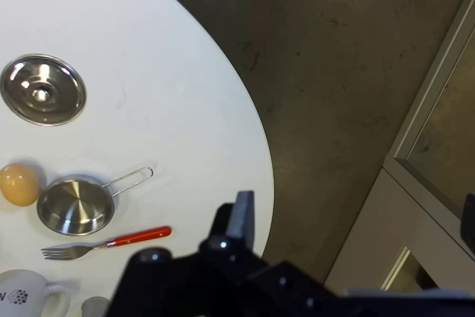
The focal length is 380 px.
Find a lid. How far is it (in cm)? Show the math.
Location: (43, 92)
Edge pixels: (42, 54), (42, 125)
Span in pixels = 125 - 54 = 71 px
Physical span ≈ 8.7 cm
Distance = focal length * physical span / span in pixels = 380 * 8.7 / 71 = 46.6 cm
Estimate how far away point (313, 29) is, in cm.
117.7
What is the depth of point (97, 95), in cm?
48.3
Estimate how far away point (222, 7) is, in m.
1.085
